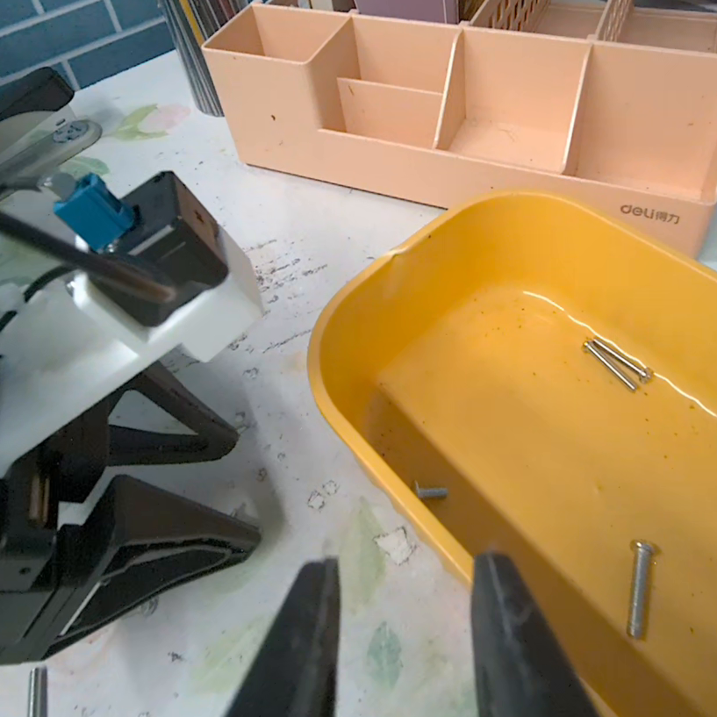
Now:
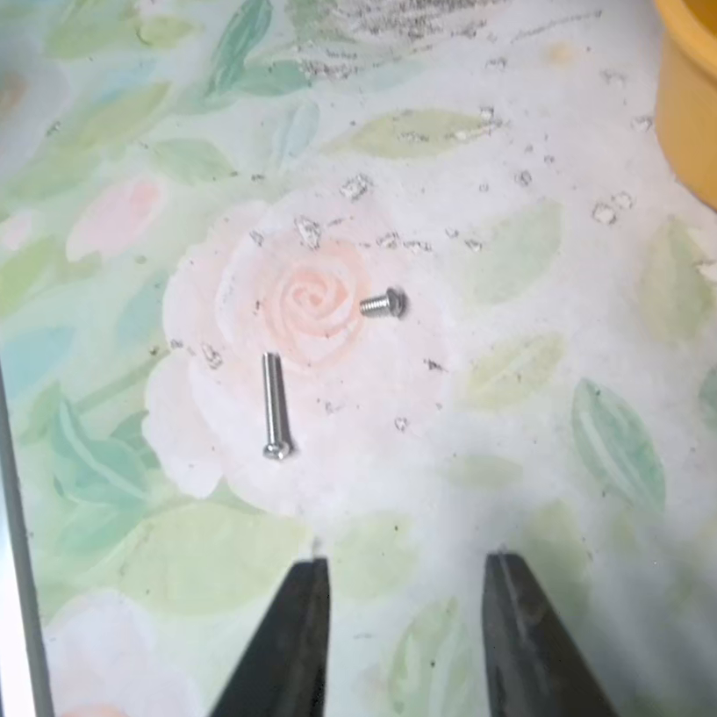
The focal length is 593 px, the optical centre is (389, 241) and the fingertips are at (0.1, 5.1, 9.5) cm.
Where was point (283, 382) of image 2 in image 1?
[46, 695]
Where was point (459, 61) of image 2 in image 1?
[222, 372]
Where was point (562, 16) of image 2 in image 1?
[302, 329]
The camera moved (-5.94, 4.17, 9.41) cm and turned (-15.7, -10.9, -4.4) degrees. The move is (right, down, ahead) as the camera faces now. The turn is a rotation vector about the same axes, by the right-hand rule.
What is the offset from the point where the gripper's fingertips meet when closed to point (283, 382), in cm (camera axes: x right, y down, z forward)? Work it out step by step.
Match in image 1: (46, 695)
Lens distortion: small
Without the rotation = (46, 695) rotated by (15.7, 10.9, 4.4) degrees = (197, 437)
Disparity in x = 197 − 283 = -86 px
Pixels from centre = 197 − 389 = -192 px
Depth = (focal length × move right − pixels from centre × move ahead) ÷ disparity = (593 × (-5.94) − (-192) × 9.41) ÷ (-86) = (-3522.42 − (-1806.72)) ÷ (-86) = -1715.7 ÷ (-86) = 19.9 cm
Right of the camera ≈ -3.6 cm
Down from the camera ≈ 4.4 cm
Offset = (right, down, depth) − fingertips = (-3.6, 4.4, 19.9) − (0.1, 5.1, 9.5) = (-3.7, -0.7, 10.4) cm
Between the fingers? no
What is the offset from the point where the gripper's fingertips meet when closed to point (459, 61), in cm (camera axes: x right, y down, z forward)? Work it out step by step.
Match in image 1: (222, 372)
Lens distortion: small, but non-square pixels can throw off triangulation
Depth ≈ 25.6 cm
Right of the camera ≈ 3.0 cm
Down from the camera ≈ -7.2 cm
Offset = (right, down, depth) − fingertips = (3.0, -7.2, 25.6) − (0.1, 5.1, 9.5) = (2.9, -12.3, 16.1) cm
Between the fingers? no
